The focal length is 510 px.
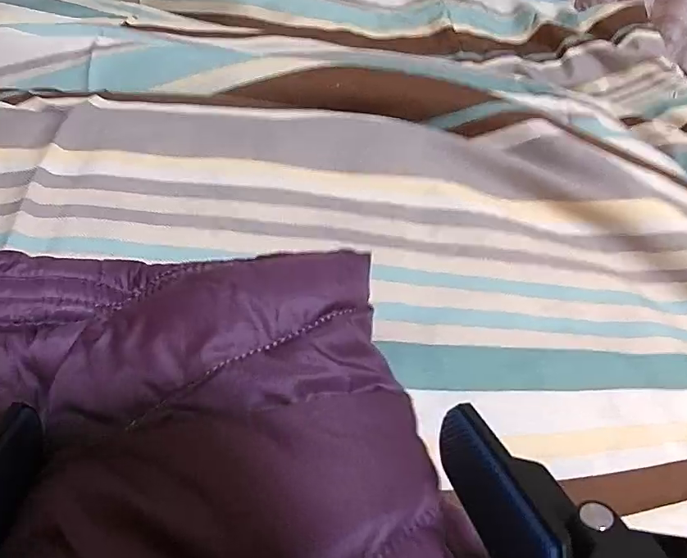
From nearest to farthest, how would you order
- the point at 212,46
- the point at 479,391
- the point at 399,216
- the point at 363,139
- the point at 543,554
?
the point at 543,554 < the point at 479,391 < the point at 399,216 < the point at 363,139 < the point at 212,46

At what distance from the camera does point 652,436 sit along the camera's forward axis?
163mm

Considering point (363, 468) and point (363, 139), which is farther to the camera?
point (363, 139)

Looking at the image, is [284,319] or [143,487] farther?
[284,319]

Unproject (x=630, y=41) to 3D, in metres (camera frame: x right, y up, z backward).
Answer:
(0.461, 0.350, -0.625)

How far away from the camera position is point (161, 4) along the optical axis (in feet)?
1.79

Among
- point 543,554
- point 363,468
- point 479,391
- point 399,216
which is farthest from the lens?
point 399,216

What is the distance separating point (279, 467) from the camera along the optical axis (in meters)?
0.09

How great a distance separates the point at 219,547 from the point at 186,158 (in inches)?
6.61

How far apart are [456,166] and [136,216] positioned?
0.494ft

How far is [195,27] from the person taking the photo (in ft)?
1.58

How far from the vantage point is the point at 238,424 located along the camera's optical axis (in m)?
0.10

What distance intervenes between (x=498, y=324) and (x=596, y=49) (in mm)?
670

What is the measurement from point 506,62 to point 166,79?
1.720ft

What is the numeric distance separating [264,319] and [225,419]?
0.03m

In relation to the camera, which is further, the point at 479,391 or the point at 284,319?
the point at 479,391

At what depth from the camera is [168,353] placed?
0.342 feet

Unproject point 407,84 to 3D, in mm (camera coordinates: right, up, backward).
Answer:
(40, 109, -274)

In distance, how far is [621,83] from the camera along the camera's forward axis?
636mm

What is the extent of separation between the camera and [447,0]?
67.7cm

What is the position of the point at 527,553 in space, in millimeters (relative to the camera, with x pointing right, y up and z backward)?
(36, -48, -77)

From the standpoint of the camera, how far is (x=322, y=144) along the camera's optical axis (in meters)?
0.23

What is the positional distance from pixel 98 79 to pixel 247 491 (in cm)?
28.6
